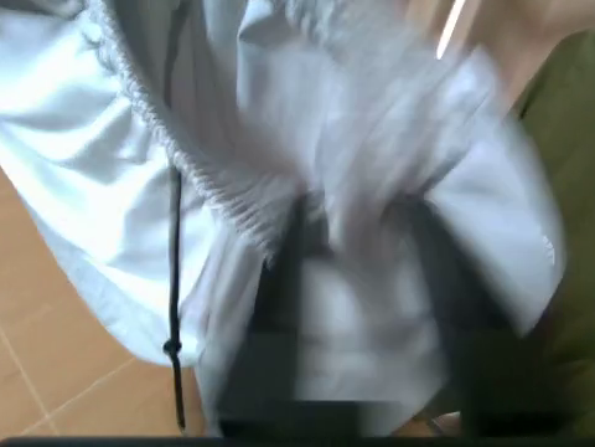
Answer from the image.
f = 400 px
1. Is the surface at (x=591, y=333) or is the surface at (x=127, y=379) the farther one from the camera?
The surface at (x=127, y=379).
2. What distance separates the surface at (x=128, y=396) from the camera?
Approx. 1047 millimeters.
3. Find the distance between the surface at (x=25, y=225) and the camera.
Approx. 1367 millimeters.
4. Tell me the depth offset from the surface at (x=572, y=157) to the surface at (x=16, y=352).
Approx. 712 millimeters.
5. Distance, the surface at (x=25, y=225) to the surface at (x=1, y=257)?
Approx. 123 millimeters.
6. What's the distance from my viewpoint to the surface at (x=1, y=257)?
Approx. 1295 millimeters.
